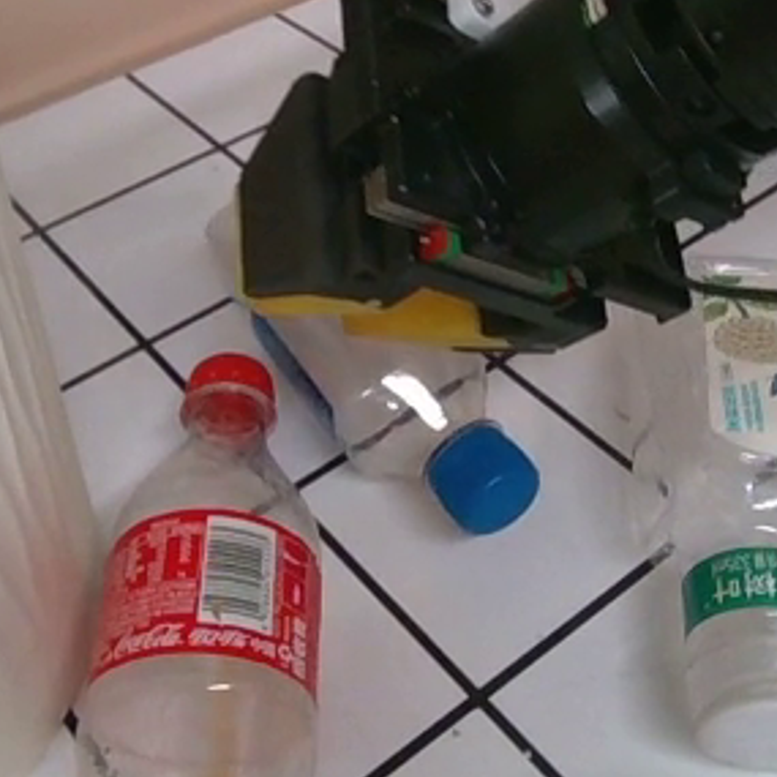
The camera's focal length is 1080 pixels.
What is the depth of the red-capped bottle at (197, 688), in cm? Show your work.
Actual size ≈ 5.6 cm
Edge pixels: (92, 681), (312, 696)
Size in pixels = √((312 - 92)² + (696 - 681)²) = 221 px
Distance = focal length × actual size / size in pixels = 1080 × 5.6 / 221 = 27.4 cm
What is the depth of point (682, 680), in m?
0.318
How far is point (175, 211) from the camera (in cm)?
50.1
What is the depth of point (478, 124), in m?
0.236
